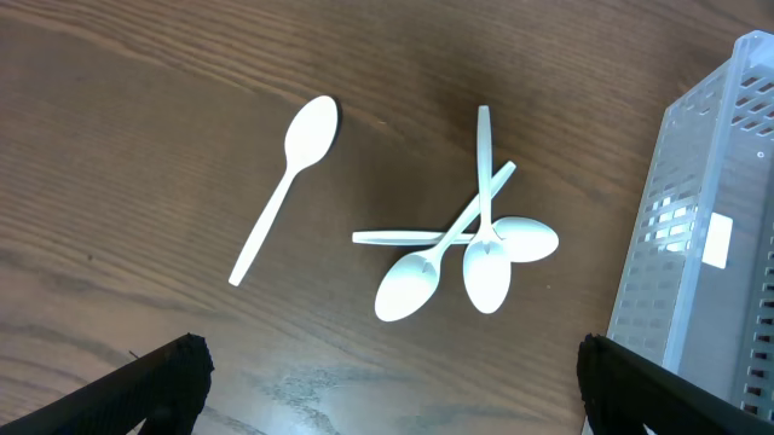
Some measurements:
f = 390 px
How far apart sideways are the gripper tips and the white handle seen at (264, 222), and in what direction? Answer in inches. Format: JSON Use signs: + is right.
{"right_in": -4.0}

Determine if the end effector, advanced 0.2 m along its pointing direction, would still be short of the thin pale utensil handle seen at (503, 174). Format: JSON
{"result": true}

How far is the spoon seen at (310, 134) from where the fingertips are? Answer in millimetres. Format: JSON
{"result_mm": 258}

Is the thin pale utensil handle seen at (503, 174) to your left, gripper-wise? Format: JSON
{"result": false}

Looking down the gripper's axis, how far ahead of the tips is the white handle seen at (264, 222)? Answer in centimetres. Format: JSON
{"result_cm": 21.3}

